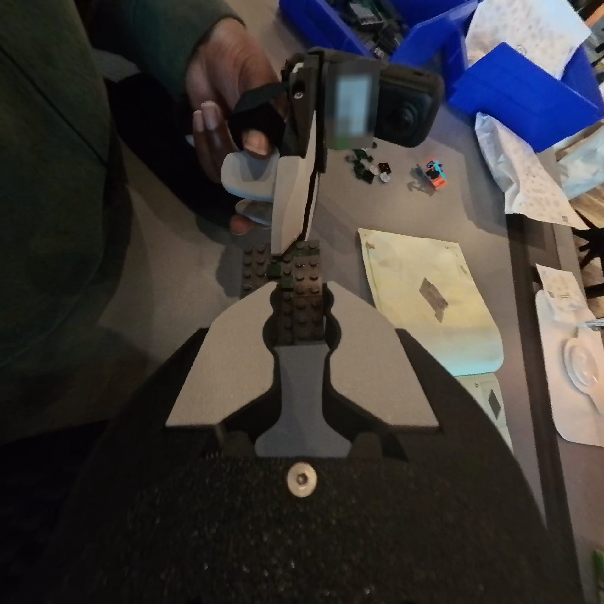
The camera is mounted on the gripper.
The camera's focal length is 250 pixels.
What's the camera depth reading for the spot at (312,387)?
Roughly 249 millimeters
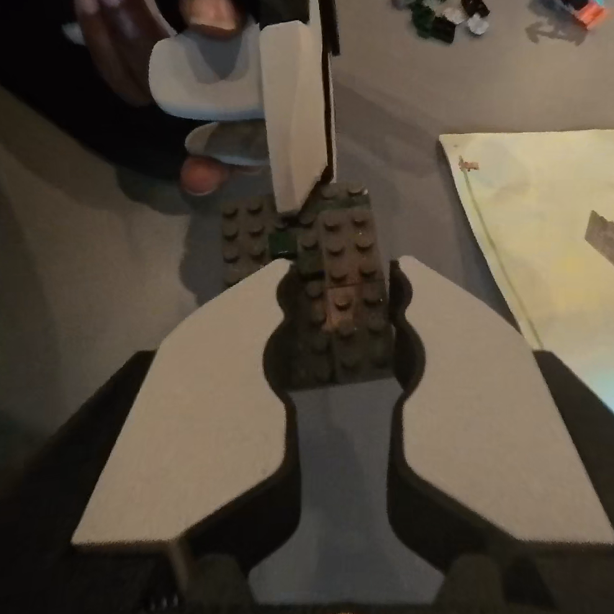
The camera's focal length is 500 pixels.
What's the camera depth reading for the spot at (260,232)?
Roughly 157 millimeters
